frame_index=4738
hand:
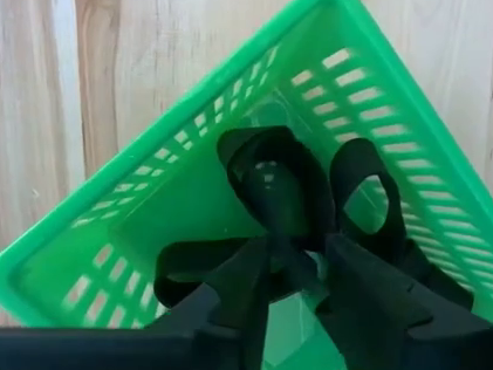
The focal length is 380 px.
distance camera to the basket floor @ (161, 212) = 0.146 metres
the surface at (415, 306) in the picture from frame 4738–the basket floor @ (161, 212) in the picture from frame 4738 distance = 0.103 metres
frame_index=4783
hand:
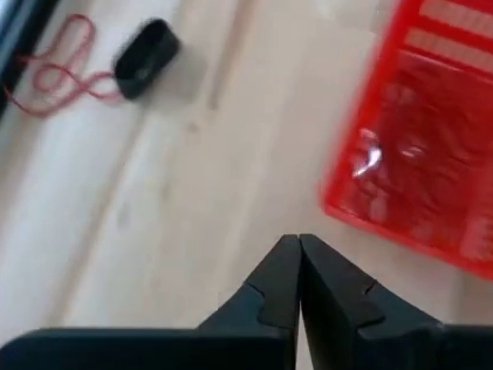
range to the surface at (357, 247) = 0.233 metres
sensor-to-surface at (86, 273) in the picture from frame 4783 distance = 0.243 metres
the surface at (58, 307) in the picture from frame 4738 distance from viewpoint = 0.096 metres
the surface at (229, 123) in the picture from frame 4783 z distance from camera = 0.257 metres
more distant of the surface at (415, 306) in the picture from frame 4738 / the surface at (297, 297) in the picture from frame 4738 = the surface at (297, 297) in the picture from frame 4738
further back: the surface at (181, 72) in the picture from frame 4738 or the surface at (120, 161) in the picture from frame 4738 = the surface at (181, 72) in the picture from frame 4738
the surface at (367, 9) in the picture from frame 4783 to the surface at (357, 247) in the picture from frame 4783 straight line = 0.169 metres
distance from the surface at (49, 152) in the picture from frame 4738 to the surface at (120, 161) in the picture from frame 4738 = 0.066 metres
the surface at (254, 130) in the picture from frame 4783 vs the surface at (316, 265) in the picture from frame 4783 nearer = the surface at (316, 265) in the picture from frame 4783
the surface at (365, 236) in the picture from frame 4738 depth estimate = 0.144 metres
